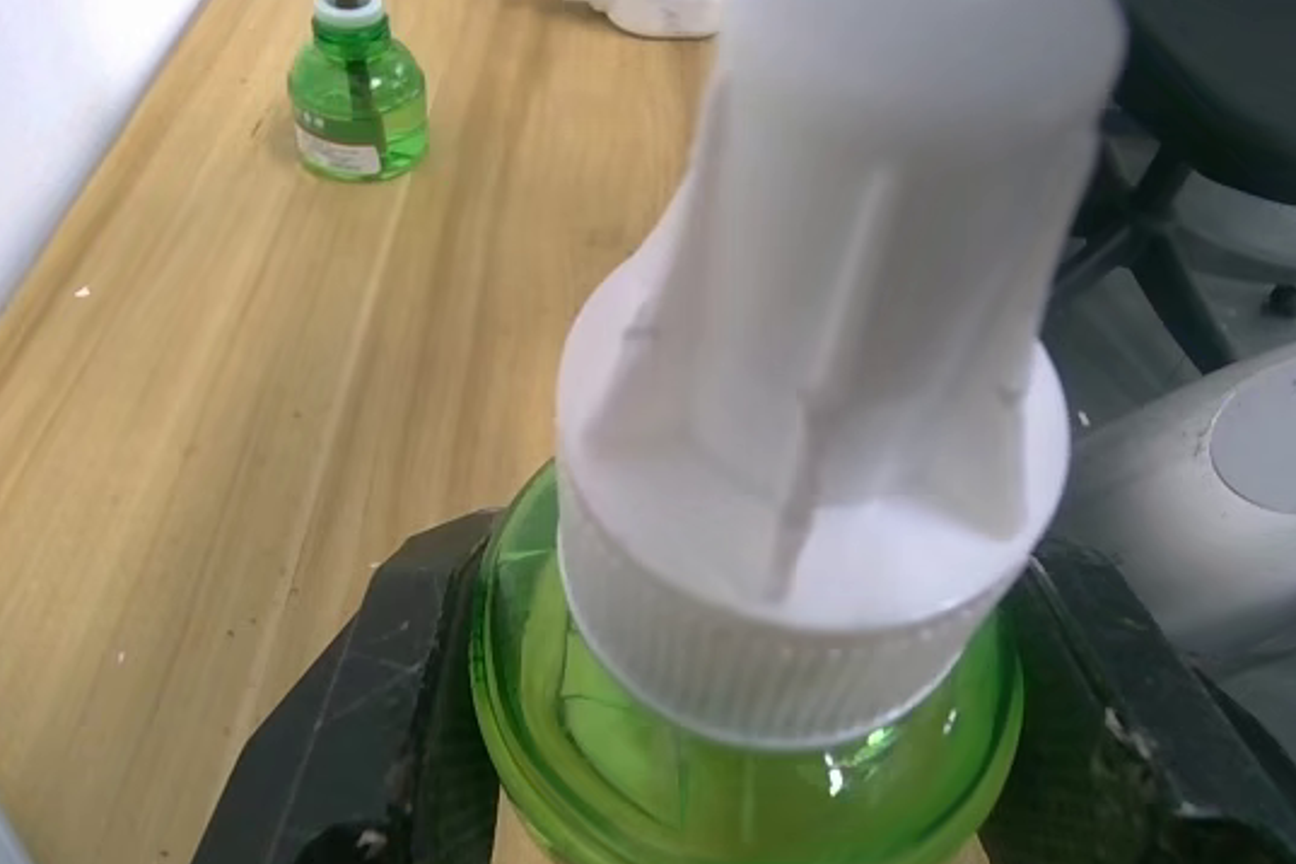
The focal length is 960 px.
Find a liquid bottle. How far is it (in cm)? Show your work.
Location: (746, 684)
Edge pixels: (559, 365), (1068, 458)
Apparent span = sqrt((1068 - 559)^2 + (458 - 365)^2) = 517 px
Physical span: about 3.2 cm
Distance = focal length * physical span / apparent span = 960 * 3.2 / 517 = 5.9 cm
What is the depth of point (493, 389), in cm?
25.8
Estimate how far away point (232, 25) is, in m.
0.359
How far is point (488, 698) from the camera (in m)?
0.069
